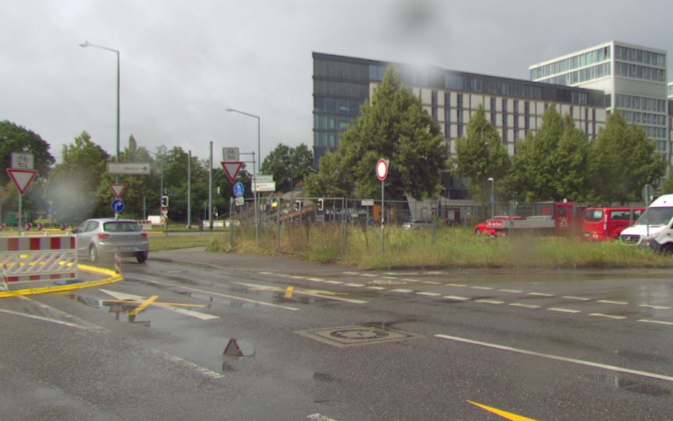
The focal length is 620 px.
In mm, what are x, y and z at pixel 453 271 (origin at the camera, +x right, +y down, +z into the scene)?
(3392, 1720, 17931)

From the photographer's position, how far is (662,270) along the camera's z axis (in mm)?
19254

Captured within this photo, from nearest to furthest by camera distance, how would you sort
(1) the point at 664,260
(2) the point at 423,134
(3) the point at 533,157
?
(1) the point at 664,260 < (2) the point at 423,134 < (3) the point at 533,157

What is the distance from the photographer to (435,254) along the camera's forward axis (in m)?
18.3

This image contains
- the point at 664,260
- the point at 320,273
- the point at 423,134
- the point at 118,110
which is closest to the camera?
the point at 320,273

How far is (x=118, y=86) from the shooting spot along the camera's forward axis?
104 ft

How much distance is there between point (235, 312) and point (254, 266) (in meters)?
8.45

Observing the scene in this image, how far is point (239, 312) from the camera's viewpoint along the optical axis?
87.5ft

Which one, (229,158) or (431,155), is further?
(431,155)

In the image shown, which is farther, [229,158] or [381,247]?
[229,158]

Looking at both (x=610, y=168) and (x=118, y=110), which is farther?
(x=610, y=168)

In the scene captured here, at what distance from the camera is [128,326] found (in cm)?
3153

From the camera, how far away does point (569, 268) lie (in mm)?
18855

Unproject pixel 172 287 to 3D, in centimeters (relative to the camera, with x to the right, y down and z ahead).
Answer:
(-352, 160, 1366)

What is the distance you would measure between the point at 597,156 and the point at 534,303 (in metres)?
56.9

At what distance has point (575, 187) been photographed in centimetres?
6098

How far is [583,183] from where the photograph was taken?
198 ft

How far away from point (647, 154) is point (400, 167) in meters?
32.9

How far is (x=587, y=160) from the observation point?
61.5m

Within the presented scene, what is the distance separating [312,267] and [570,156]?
163 ft

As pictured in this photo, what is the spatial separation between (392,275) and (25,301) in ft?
28.8

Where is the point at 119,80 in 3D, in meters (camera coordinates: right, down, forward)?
(-10.86, -6.36, 31.76)

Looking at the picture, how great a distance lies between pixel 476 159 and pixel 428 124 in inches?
254
